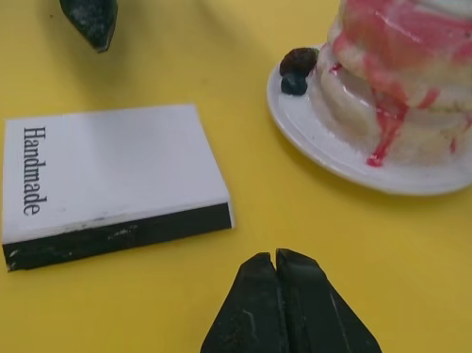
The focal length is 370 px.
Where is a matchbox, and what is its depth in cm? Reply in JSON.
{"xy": [104, 184], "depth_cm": 13.8}
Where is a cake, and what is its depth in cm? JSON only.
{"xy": [428, 76], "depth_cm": 14.3}
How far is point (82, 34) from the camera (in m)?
0.163
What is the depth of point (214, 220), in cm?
14.2
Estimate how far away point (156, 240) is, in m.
0.137
